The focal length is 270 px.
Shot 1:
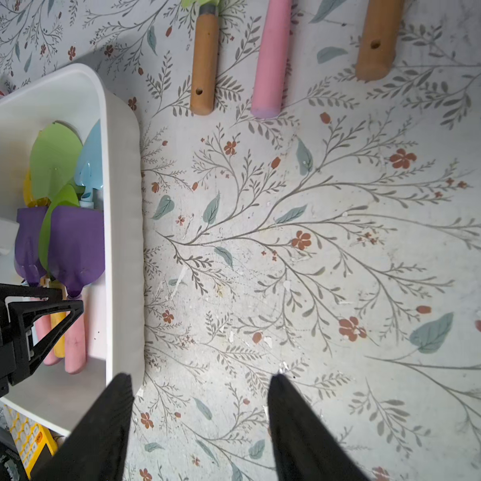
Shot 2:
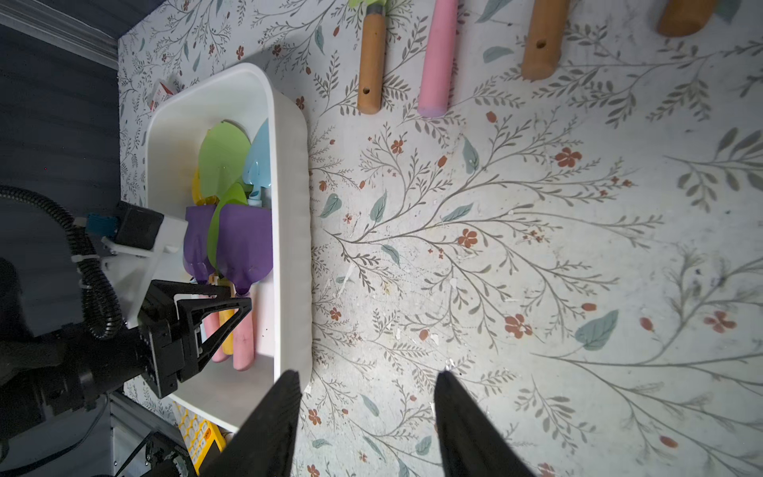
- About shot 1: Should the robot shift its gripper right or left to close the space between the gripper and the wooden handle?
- right
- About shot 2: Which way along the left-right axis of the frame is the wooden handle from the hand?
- right
